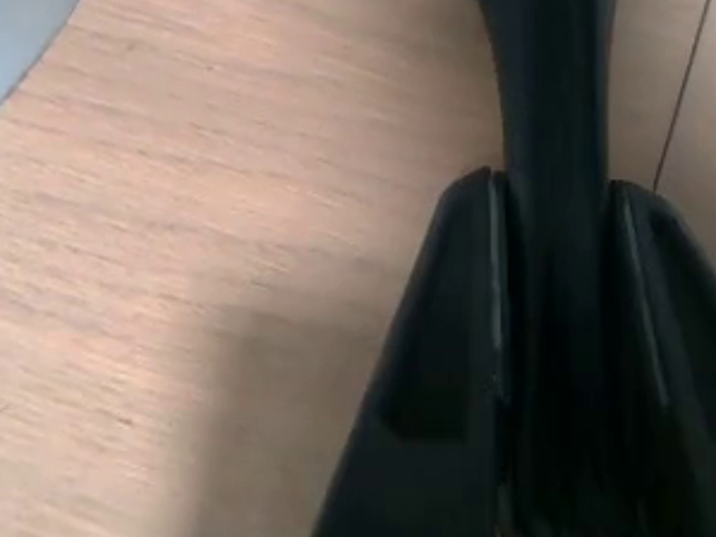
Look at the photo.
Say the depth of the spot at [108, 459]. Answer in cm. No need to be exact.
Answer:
15 centimetres
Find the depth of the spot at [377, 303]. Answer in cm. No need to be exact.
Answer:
15 centimetres
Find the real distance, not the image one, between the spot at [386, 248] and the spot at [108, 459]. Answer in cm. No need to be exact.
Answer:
6 centimetres
